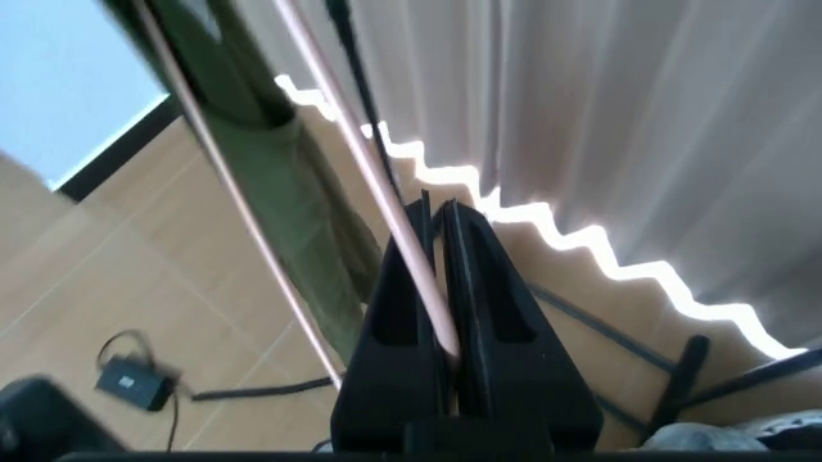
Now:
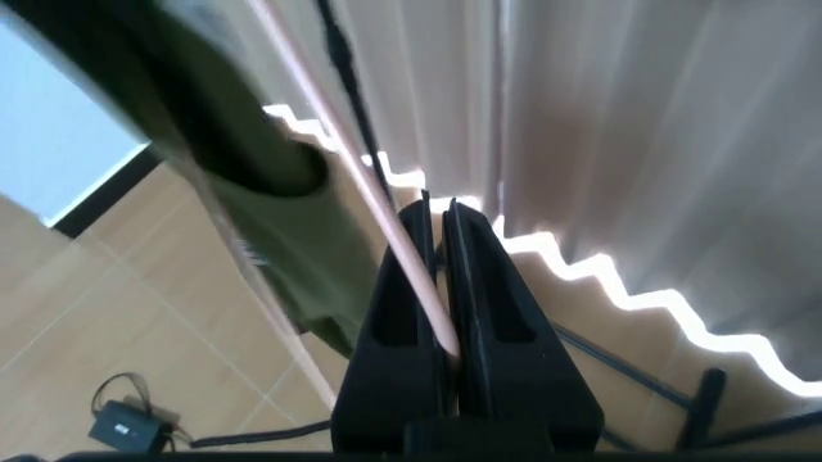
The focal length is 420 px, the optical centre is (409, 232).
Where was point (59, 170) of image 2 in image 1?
[64, 132]
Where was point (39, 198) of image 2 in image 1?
[43, 158]
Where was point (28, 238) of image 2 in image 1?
[32, 201]
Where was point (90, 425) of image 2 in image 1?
[96, 378]
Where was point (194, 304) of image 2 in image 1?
[196, 267]
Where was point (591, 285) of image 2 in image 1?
[583, 255]
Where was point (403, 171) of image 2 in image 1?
[403, 141]
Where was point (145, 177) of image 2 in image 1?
[149, 143]
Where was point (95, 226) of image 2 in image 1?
[101, 189]
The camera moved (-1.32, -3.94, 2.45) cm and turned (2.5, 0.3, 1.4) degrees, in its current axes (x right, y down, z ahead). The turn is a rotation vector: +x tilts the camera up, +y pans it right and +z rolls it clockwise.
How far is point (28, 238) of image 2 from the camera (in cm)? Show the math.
Same point in image 1: (32, 201)
Lens distortion: small
Corrected for the turn = (32, 201) rotated by (-2.5, -0.3, -1.4) degrees = (28, 229)
Disparity in y = 229 − 238 = -9 px, too small to triangulate
Depth ≈ 159.6 cm
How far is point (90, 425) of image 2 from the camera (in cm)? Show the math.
Same point in image 1: (96, 378)
Lens distortion: small
Corrected for the turn = (96, 378) rotated by (-2.5, -0.3, -1.4) degrees = (91, 407)
Disparity in y = 407 − 425 = -18 px
Pixels from centre = 407 − 232 = 175 px
Depth = (focal length × move down − pixels from centre × move ahead) / disparity = (420 × (-3.94) − 175 × 2.45) / (-18) = (-1654.8 − 428.75) / (-18) = -2083.55 / (-18) = 115.8 cm
